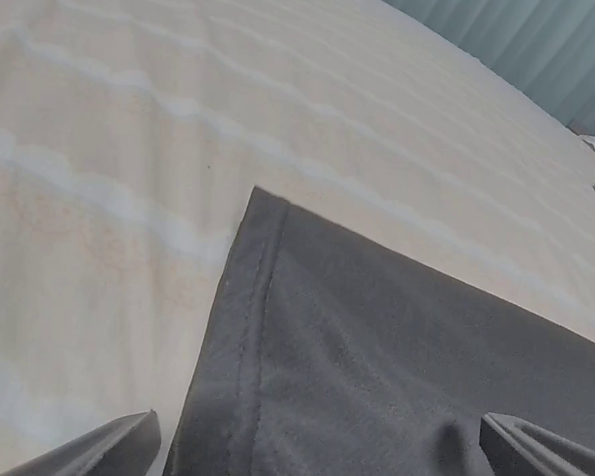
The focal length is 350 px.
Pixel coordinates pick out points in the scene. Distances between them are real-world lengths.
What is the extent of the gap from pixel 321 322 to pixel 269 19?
0.343 meters

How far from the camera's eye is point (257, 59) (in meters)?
0.254

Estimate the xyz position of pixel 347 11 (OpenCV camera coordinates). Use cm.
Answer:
(8.4, -40.8, 56.3)

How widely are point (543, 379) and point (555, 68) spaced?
69.40 inches

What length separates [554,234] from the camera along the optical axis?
29.0cm

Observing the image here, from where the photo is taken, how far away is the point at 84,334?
9.1cm

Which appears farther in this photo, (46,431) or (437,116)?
(437,116)

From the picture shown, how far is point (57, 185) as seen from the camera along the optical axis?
0.117 metres

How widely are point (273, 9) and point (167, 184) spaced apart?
344 millimetres

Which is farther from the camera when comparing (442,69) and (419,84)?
(442,69)

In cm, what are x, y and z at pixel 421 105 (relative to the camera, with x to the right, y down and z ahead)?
(13.0, -14.2, 34.8)

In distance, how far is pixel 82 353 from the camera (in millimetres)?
87

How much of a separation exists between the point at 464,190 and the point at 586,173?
0.681 meters

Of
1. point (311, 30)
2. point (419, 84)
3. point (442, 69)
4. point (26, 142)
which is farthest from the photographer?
point (442, 69)

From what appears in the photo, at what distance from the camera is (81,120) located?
0.141 m

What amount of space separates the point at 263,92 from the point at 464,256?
0.164 meters

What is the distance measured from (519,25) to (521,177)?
4.592ft

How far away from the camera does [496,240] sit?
226 millimetres

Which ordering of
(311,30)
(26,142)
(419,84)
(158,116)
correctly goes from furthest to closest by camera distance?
(419,84), (311,30), (158,116), (26,142)

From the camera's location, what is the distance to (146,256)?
0.378 ft

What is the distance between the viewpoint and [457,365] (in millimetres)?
135

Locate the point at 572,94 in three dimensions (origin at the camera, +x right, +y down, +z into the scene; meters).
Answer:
(1.308, -0.710, 1.333)

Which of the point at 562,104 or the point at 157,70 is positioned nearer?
the point at 157,70
